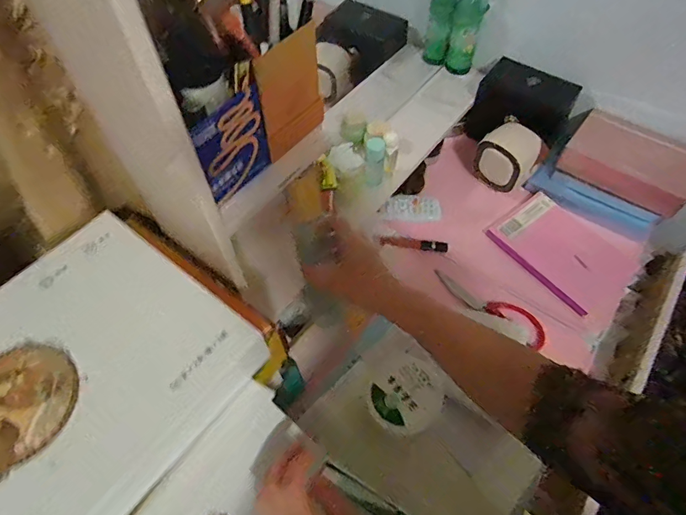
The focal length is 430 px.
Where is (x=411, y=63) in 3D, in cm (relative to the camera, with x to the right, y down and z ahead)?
(13.2, -37.2, 82.7)

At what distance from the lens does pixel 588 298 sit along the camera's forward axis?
701 millimetres

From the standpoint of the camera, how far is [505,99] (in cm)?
79.3

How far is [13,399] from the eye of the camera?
30.4 cm

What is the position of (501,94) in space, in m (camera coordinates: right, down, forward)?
(0.292, -0.300, 0.792)

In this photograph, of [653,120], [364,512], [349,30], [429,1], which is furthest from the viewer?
[349,30]

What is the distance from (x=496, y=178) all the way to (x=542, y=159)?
8.3cm

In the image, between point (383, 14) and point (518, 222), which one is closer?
point (518, 222)

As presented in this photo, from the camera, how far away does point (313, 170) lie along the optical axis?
564 mm

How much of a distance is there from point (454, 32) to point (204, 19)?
58.4 centimetres

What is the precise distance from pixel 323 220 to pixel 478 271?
0.313m

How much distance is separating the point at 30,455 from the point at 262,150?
0.287 m

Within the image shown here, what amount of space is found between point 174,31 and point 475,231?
55.0cm

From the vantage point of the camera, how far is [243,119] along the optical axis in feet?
1.165

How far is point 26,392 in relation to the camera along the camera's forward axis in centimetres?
30.7

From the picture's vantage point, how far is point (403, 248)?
0.697m

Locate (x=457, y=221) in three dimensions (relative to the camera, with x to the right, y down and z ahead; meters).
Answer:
(0.194, -0.060, 0.730)

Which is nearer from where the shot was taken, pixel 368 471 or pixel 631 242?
pixel 368 471

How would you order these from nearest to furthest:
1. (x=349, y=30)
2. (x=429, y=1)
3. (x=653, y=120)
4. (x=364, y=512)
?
(x=364, y=512)
(x=653, y=120)
(x=429, y=1)
(x=349, y=30)

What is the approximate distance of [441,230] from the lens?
2.345 feet

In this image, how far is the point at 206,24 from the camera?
0.336m

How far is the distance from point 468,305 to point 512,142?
0.299m
